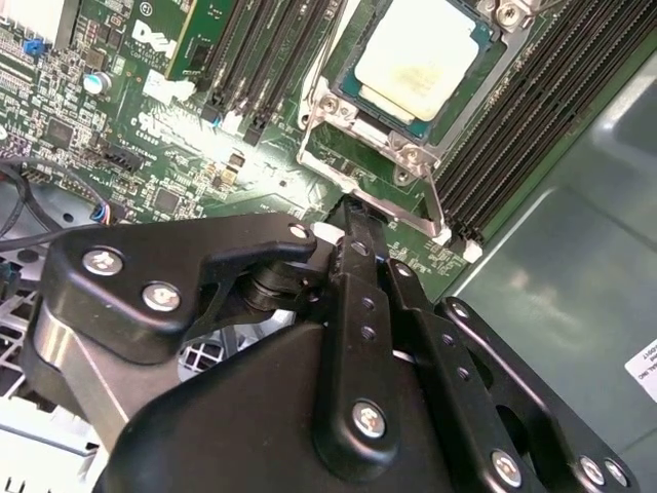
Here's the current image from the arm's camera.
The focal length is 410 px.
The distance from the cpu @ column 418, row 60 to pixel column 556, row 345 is 130 mm.
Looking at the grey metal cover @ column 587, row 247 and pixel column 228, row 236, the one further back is the grey metal cover @ column 587, row 247.
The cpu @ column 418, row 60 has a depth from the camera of 174 mm.
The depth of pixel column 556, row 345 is 158 mm.
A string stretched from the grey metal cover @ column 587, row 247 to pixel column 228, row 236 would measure 149 mm.
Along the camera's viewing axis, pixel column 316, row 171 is 204 mm out.
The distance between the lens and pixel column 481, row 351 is 106 mm.
